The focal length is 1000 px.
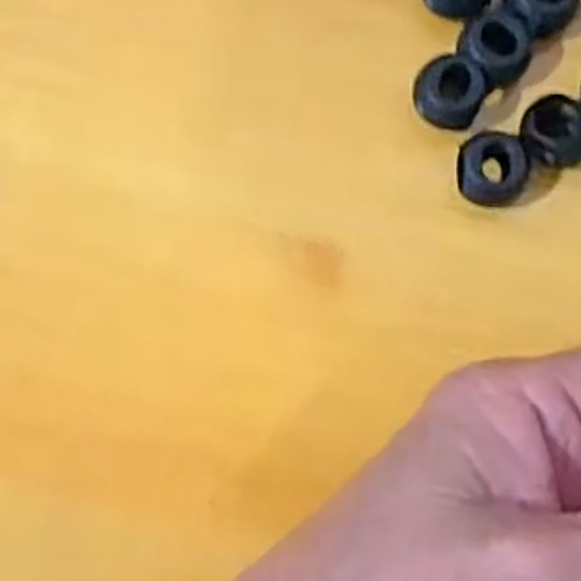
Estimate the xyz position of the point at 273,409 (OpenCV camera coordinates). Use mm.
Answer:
(-4, 27, 229)

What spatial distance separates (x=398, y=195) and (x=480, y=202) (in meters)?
0.02

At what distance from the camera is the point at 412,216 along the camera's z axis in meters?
0.24

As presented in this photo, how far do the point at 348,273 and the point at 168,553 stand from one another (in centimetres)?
7.6

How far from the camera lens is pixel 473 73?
229 millimetres

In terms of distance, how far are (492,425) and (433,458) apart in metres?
0.01

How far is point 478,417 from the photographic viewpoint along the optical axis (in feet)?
0.59

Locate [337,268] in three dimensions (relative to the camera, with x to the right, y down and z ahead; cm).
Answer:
(1.1, -0.5, 23.5)

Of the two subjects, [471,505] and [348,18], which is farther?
[348,18]

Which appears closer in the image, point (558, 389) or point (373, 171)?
point (558, 389)

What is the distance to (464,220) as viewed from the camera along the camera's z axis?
23.7cm

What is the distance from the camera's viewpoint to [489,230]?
0.24 m

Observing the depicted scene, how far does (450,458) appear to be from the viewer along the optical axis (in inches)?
6.86

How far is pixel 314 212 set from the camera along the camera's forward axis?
0.24 metres

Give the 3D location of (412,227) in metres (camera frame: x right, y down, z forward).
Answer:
(0.029, -0.015, 0.237)

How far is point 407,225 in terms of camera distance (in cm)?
23.7

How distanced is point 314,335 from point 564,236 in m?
0.06

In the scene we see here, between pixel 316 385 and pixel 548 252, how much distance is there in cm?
6.3

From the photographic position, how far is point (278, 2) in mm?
249

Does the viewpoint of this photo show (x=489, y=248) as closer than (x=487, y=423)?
No

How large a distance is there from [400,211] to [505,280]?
30mm
